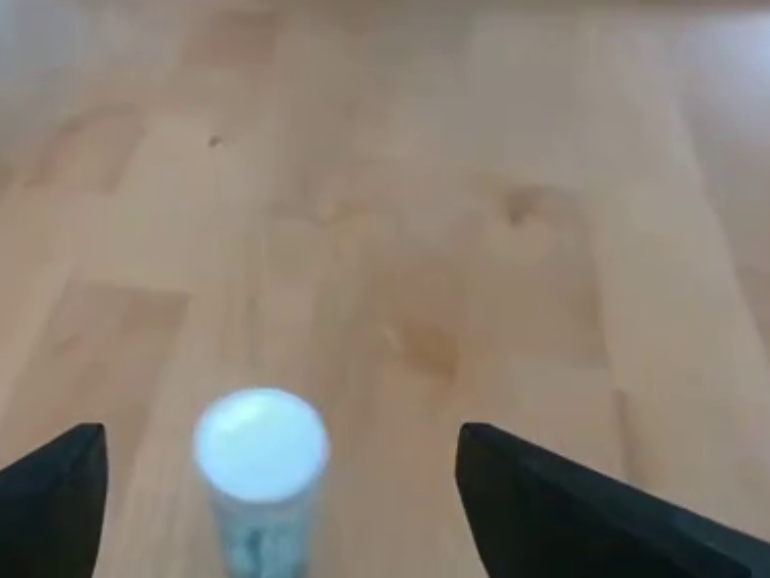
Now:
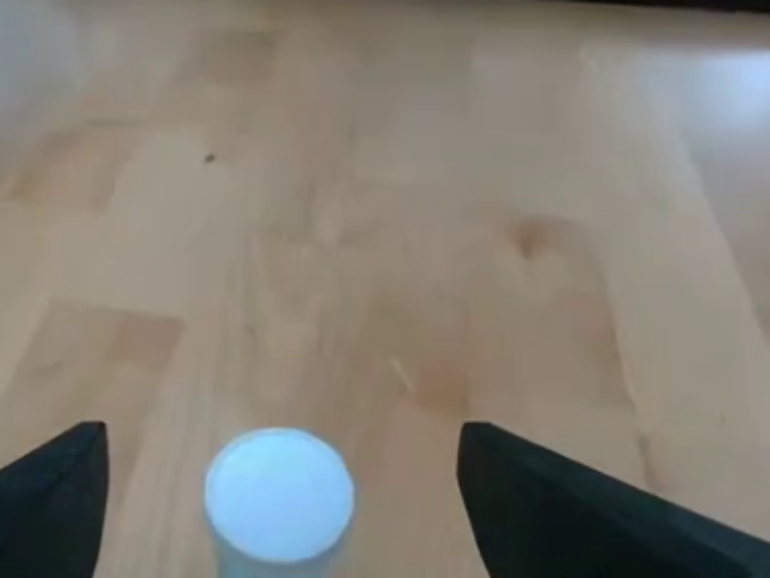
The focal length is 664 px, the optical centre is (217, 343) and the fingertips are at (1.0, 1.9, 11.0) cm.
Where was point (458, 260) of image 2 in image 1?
[450, 230]
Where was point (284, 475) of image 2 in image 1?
[264, 427]
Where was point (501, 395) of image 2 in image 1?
[487, 356]
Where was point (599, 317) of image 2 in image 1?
[584, 281]
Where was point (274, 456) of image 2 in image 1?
[255, 410]
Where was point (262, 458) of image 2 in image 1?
[244, 412]
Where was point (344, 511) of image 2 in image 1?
[315, 457]
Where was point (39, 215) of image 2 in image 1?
[54, 199]
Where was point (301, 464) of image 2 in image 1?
[278, 417]
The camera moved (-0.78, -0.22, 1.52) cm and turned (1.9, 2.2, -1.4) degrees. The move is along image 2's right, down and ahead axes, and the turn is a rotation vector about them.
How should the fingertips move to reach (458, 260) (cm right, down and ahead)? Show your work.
Same point in image 1: (450, 230)
Lens distortion: small
Corrected for the turn = (450, 230) rotated by (-1.9, -2.2, 1.4) degrees = (423, 259)
Disparity in x = 423 - 458 = -35 px
Pixels from centre = 423 - 217 = 206 px
Depth = (focal length × move right - pixels from centre × move ahead) / disparity = (664 × (-0.78) - 206 × 1.52) / (-35) = (-517.92 - 313.12) / (-35) = -831.04 / (-35) = 23.7 cm
Right of the camera = (x - centre x) × depth / focal length = (458 - 217) × 23.7 / 664 = 8.6 cm
Down from the camera = (y - centre y) × depth / focal length = (260 - 343) × 23.7 / 664 = -3.0 cm
From the fingertips = (right, down, depth) - fingertips = (8.6, -3.0, 23.7) - (1.0, 1.9, 11.0) = (7.6, -4.9, 12.7) cm
Between the fingers? no
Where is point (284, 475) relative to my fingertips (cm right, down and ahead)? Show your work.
Same point in image 1: (264, 427)
Lens distortion: small
Corrected for the turn = (264, 427) rotated by (-1.9, -2.2, 1.4) degrees = (236, 450)
Disparity in x = 236 - 284 = -48 px
Pixels from centre = 236 - 217 = 19 px
Depth = (focal length × move right - pixels from centre × move ahead) / disparity = (664 × (-0.78) - 19 × 1.52) / (-48) = (-517.92 - 28.88) / (-48) = -546.8 / (-48) = 11.4 cm
Right of the camera = (x - centre x) × depth / focal length = (284 - 217) × 11.4 / 664 = 1.2 cm
Down from the camera = (y - centre y) × depth / focal length = (475 - 343) × 11.4 / 664 = 2.3 cm
From the fingertips = (right, down, depth) - fingertips = (1.2, 2.3, 11.4) - (1.0, 1.9, 11.0) = (0.2, 0.4, 0.4) cm
Between the fingers? yes
